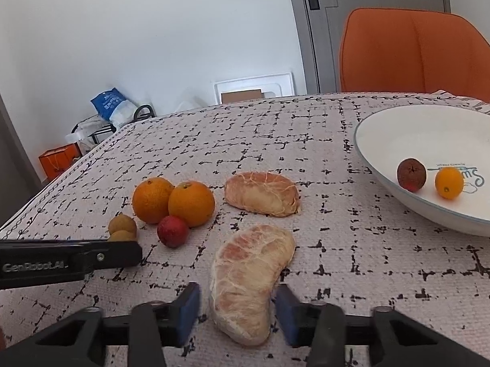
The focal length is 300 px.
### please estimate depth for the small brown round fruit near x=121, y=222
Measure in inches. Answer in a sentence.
The small brown round fruit near x=121, y=222 lies at roughly 9.4 in from the camera.

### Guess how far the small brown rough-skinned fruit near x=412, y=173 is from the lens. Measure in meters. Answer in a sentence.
The distance between the lens and the small brown rough-skinned fruit near x=412, y=173 is 0.201 m.

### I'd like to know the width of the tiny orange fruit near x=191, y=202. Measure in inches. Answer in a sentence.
To fit around the tiny orange fruit near x=191, y=202, the fingers should spread 1.5 in.

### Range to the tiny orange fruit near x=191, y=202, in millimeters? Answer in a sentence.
The depth of the tiny orange fruit near x=191, y=202 is 232 mm.

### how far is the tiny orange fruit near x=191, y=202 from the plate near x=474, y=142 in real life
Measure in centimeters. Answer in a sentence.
The actual distance between the plate near x=474, y=142 and the tiny orange fruit near x=191, y=202 is close to 29.0 cm.

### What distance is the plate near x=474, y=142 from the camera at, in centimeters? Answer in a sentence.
In camera coordinates, the plate near x=474, y=142 has a depth of 23.2 cm.

